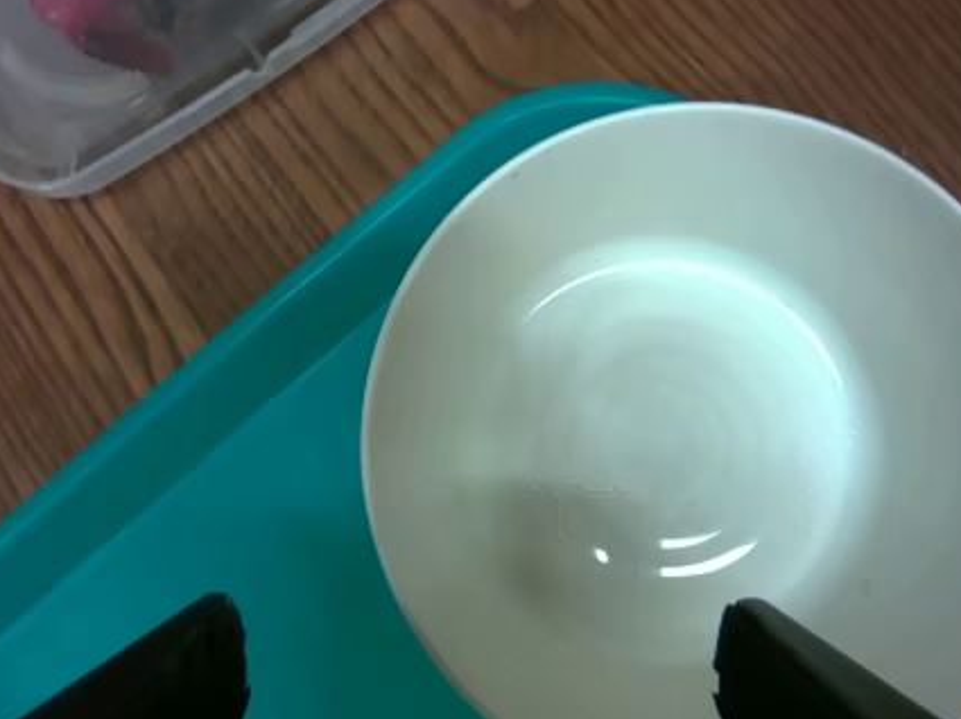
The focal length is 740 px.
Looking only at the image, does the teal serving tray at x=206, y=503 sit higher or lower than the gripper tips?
higher

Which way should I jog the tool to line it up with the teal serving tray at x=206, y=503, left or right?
left

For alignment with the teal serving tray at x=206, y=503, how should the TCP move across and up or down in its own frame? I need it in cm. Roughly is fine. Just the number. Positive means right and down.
(-7, 3)

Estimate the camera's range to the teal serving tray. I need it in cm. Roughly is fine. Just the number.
18

